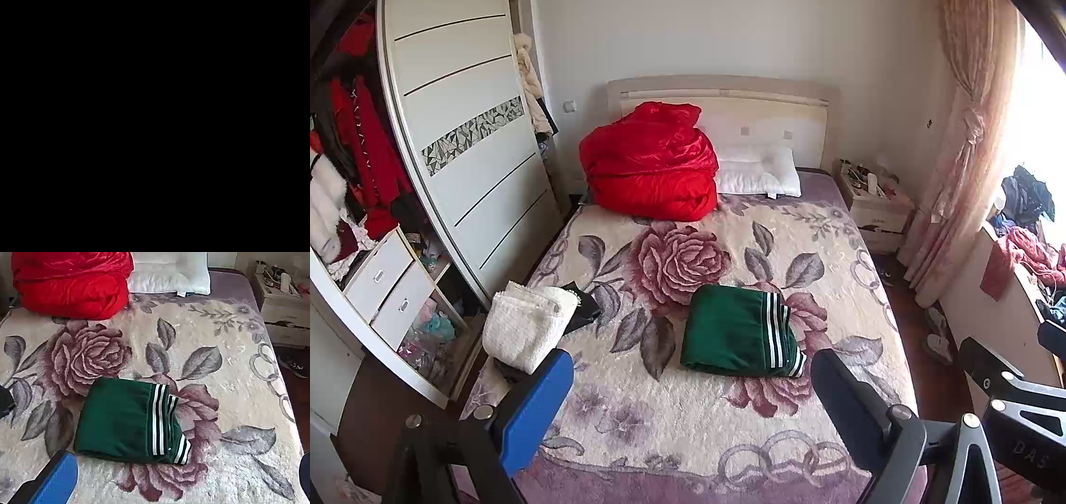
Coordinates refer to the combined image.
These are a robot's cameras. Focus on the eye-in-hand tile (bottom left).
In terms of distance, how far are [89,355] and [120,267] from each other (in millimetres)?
489

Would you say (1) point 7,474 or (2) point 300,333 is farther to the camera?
(2) point 300,333

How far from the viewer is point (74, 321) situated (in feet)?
4.172

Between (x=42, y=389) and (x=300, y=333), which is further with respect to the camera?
(x=300, y=333)

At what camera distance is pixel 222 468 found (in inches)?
30.88

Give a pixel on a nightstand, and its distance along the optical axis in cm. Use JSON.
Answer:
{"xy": [292, 307], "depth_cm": 161.5}

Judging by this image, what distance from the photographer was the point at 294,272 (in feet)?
5.757

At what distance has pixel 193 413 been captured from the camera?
3.051ft

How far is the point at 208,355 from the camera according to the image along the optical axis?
3.703 feet

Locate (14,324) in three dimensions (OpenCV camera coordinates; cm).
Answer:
(-74.3, -27.2, 126.3)

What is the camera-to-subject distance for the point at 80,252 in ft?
3.825

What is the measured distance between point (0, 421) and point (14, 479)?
0.247 m

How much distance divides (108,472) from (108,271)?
92.2cm

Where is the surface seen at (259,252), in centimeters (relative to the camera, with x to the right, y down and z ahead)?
(72.8, -91.0, 168.8)

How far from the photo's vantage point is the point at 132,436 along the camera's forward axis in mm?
794

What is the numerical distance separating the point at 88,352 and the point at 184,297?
625 millimetres

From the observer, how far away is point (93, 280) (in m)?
1.189

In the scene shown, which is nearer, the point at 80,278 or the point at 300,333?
the point at 80,278
